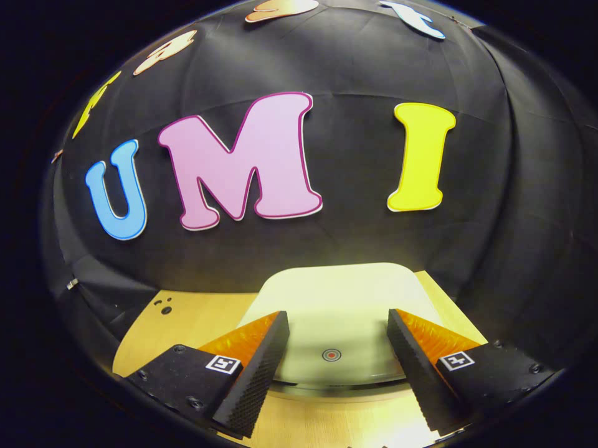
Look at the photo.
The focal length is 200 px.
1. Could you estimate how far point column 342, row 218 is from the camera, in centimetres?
I'd say 44.3 centimetres.
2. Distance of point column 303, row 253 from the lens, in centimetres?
Approximately 49.9 centimetres.
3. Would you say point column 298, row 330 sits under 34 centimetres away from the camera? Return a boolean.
True
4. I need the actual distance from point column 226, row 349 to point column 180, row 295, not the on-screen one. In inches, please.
That's roughly 31.7 inches.
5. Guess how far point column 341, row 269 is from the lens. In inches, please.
I'd say 10.6 inches.
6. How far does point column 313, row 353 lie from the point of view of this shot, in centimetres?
Close to 13.5 centimetres.
